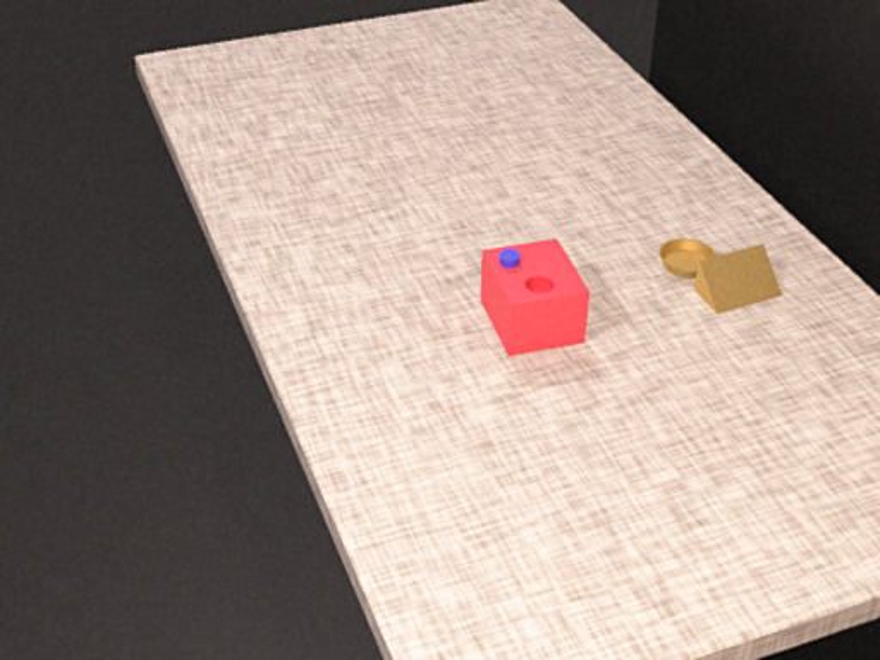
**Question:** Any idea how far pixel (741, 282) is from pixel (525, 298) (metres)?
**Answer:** About 0.231m.

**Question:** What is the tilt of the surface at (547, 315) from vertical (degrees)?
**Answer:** About 0 degrees.

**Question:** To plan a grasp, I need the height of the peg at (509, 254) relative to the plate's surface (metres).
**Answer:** About 0.008m.

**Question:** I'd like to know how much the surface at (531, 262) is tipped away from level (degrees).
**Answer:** About 0 degrees.

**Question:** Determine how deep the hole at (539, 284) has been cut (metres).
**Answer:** About 0.011m.

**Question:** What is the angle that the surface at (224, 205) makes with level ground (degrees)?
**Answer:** About 0 degrees.

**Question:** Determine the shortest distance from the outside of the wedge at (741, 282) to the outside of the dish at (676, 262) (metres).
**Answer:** About 0.011m.

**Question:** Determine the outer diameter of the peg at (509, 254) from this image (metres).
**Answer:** About 0.019m.

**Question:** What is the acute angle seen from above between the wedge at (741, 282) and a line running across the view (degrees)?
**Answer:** About 24 degrees.

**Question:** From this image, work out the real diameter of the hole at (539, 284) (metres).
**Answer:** About 0.026m.

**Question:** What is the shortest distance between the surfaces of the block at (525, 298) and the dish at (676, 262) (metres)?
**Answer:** About 0.111m.

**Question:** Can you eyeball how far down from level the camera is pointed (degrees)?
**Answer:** About 39 degrees.

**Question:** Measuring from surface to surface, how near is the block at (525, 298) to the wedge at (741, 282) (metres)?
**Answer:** About 0.129m.

